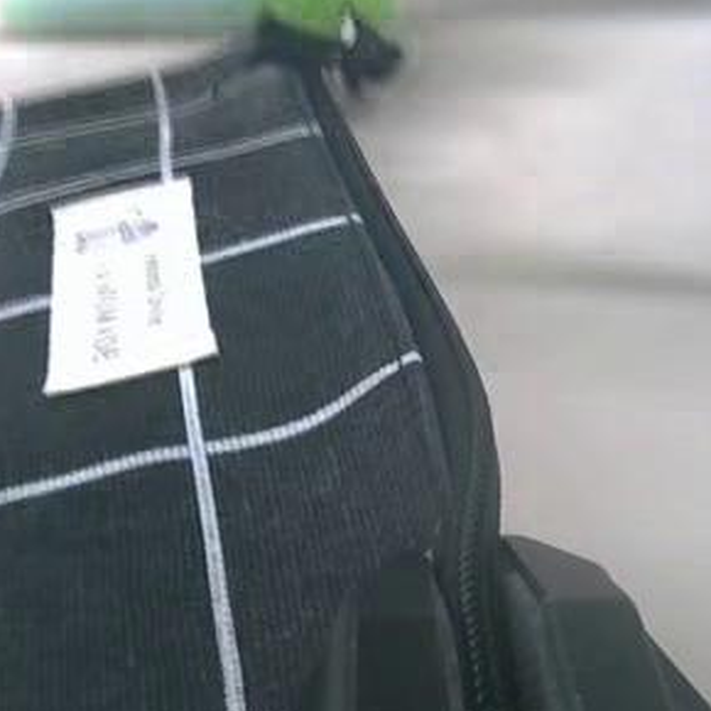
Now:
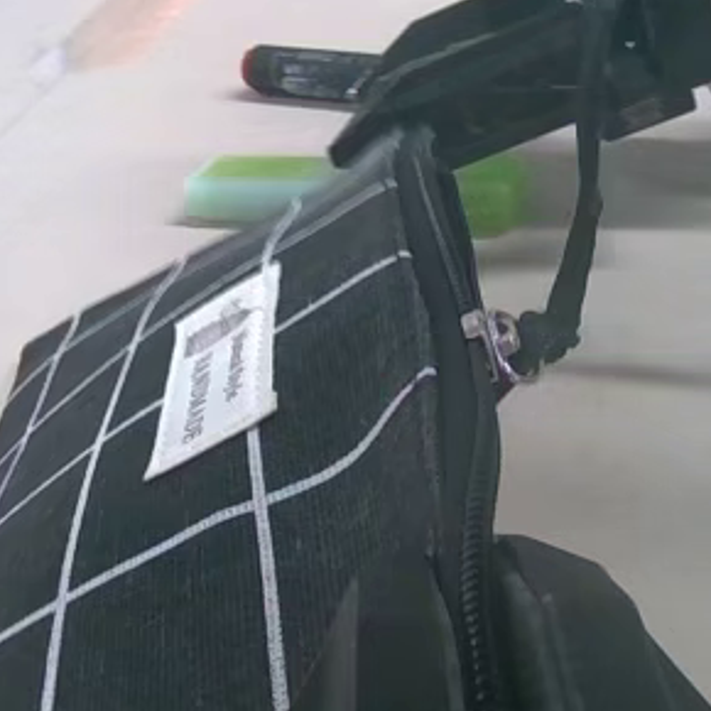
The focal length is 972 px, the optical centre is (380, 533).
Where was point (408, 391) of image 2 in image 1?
moved
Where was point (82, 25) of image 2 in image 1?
out of view
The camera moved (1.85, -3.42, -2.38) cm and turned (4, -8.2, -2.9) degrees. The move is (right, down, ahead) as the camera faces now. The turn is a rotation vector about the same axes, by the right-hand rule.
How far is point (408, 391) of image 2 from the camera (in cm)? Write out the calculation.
In image 1: it moved, so can't triangulate
Estimated depth ~ 13.0 cm
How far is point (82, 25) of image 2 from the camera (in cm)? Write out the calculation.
In image 1: out of view, so can't triangulate
Estimated depth ~ 56.4 cm
